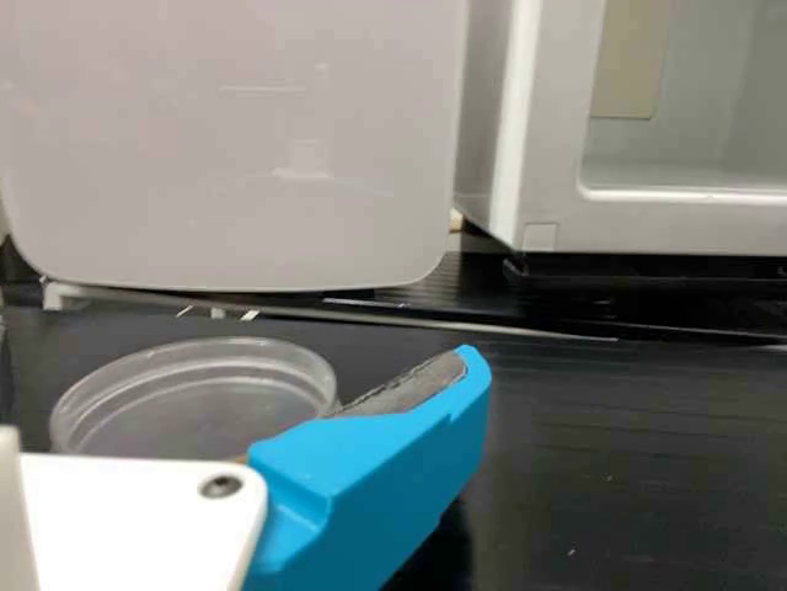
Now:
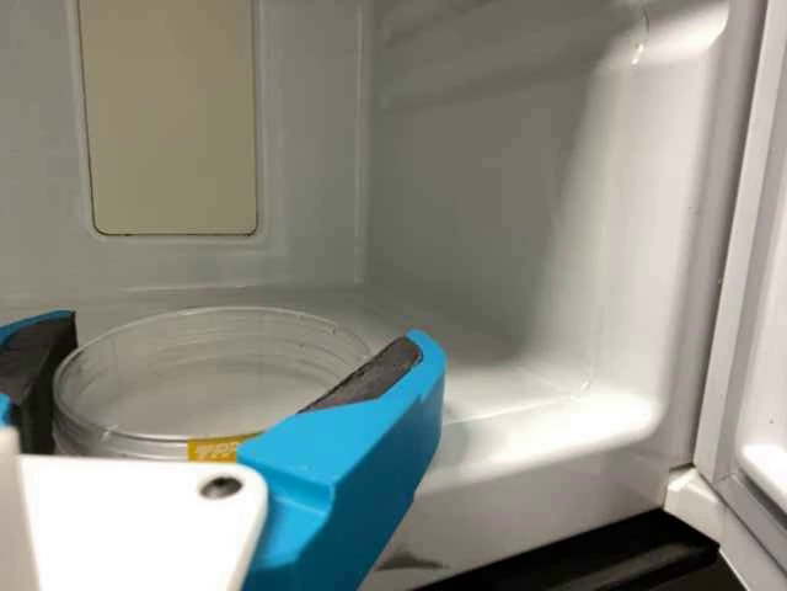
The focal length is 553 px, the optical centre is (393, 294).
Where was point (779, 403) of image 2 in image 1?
out of view
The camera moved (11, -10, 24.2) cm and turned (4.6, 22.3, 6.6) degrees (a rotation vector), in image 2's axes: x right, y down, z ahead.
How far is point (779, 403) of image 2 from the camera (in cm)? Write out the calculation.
In image 1: out of view, so can't triangulate
Depth ≈ 17.2 cm
